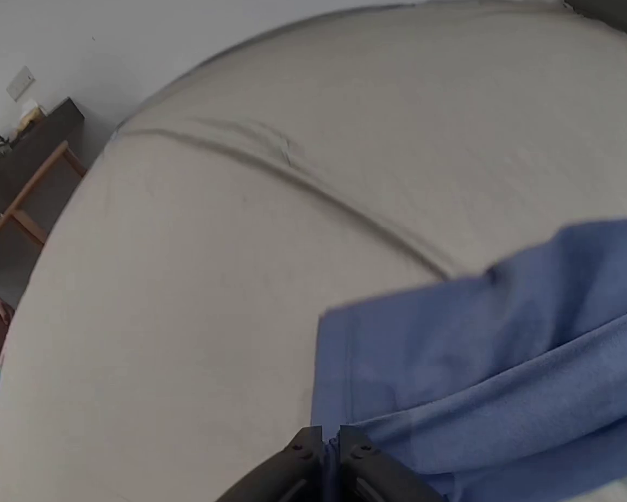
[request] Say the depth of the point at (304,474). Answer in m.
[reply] 0.071
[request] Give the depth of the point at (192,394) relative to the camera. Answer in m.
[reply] 0.206
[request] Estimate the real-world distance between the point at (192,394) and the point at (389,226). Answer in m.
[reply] 0.204
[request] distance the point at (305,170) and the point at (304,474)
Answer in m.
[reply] 0.303
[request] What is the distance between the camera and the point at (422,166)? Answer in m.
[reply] 0.282
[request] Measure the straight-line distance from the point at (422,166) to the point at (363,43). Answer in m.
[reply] 0.531
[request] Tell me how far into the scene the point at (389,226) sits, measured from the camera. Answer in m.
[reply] 0.246
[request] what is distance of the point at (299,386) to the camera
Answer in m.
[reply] 0.186
